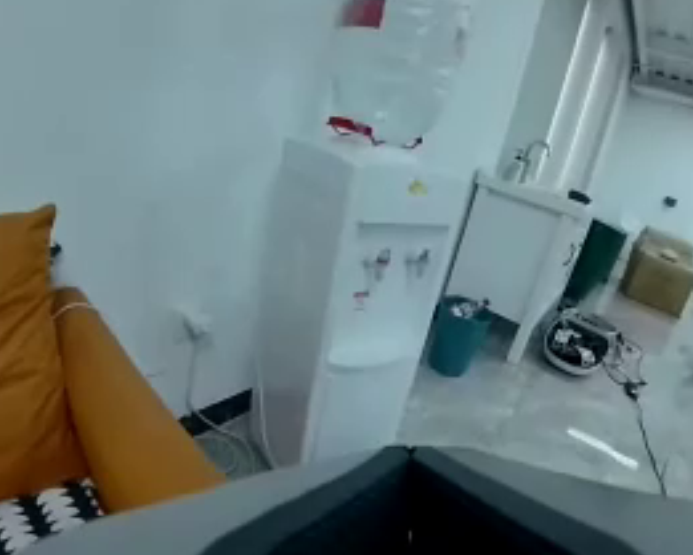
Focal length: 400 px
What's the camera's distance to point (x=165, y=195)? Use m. 0.753 m
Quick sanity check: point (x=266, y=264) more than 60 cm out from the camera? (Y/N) Y
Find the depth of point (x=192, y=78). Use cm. 68.2 cm
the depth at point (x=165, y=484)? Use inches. 14.8 in
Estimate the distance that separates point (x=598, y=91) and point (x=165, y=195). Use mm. 4366 mm
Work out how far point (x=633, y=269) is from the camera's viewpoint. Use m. 3.210 m
